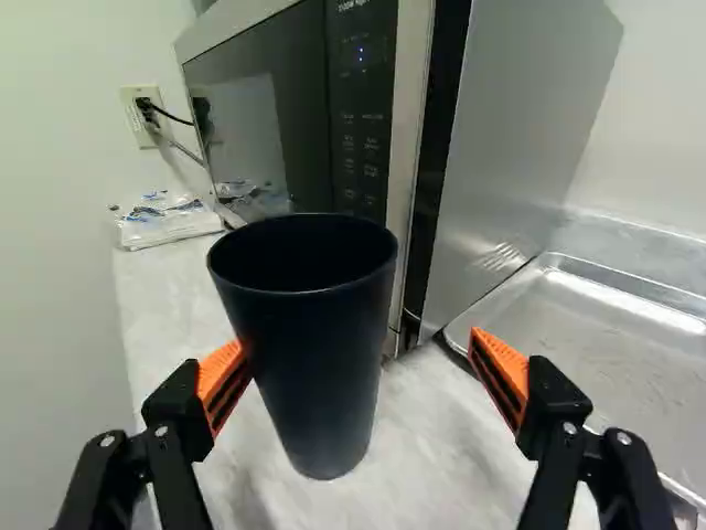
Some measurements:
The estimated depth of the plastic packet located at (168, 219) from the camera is 51.3 centimeters.
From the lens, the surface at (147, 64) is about 50.8 centimeters away.
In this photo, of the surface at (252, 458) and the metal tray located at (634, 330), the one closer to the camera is the surface at (252, 458).
